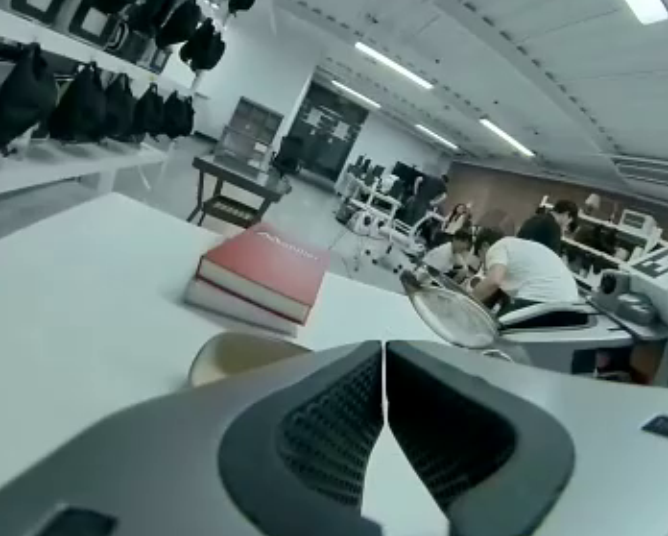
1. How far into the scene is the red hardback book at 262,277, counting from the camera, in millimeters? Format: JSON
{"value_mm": 422}
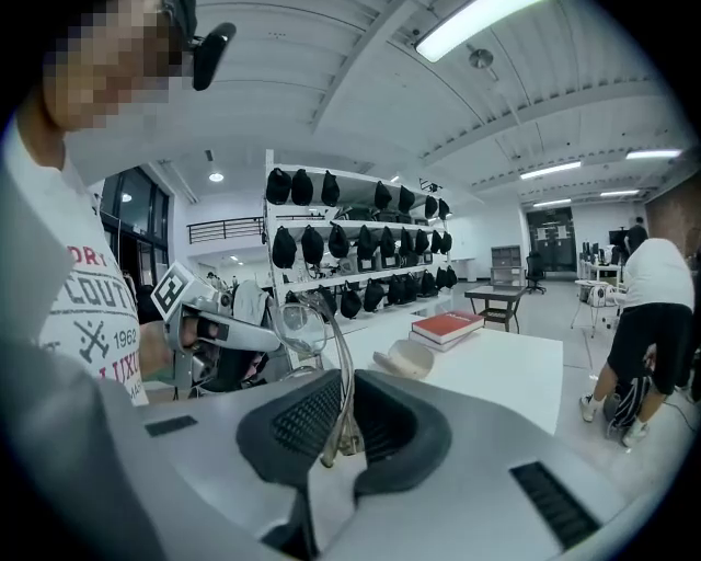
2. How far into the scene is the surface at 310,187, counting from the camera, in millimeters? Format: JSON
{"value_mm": 1009}
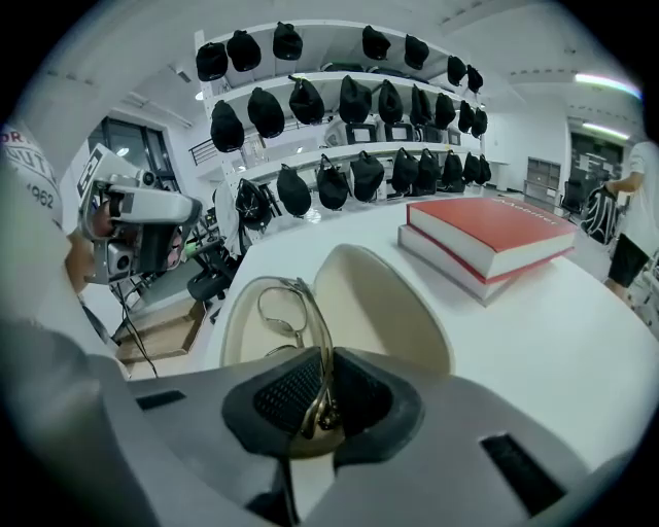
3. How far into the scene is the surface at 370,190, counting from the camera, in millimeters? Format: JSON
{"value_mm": 775}
